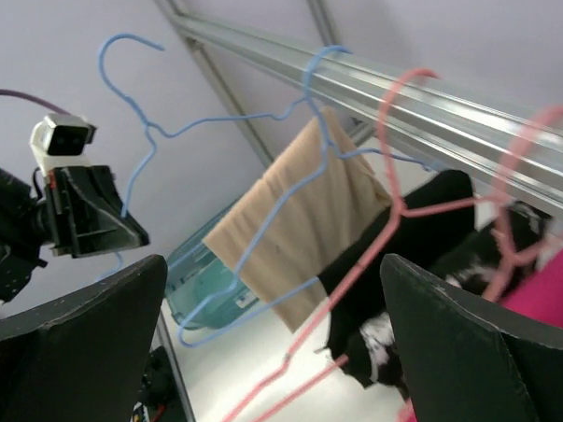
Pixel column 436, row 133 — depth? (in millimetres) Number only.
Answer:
194
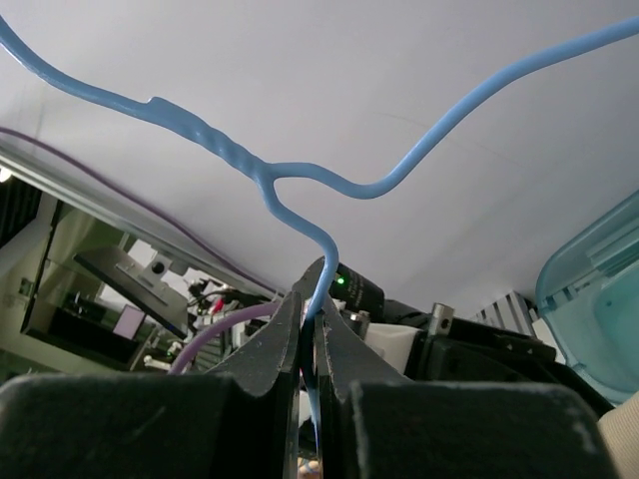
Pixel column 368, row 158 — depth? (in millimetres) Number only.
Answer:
583
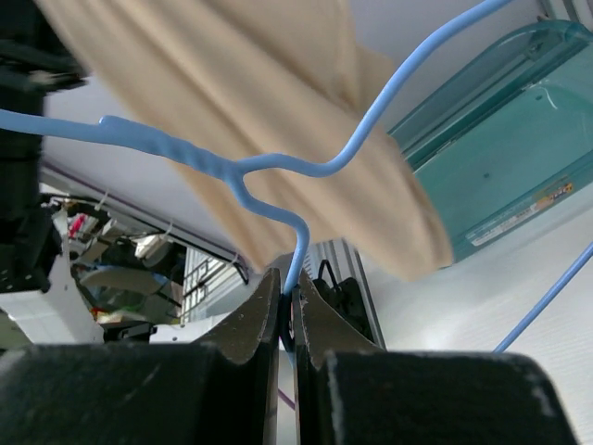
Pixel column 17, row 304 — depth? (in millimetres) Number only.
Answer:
339
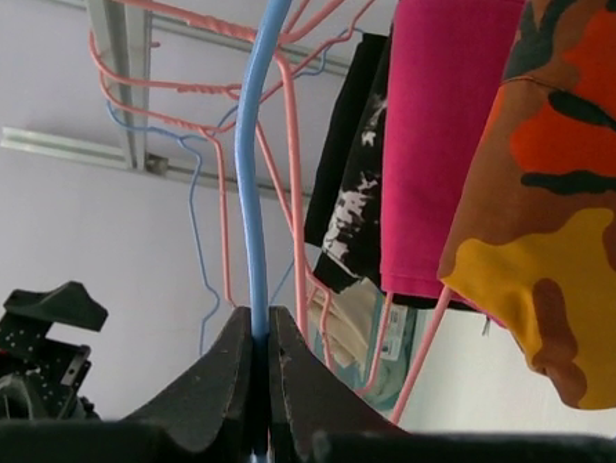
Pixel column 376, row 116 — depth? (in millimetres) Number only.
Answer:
468
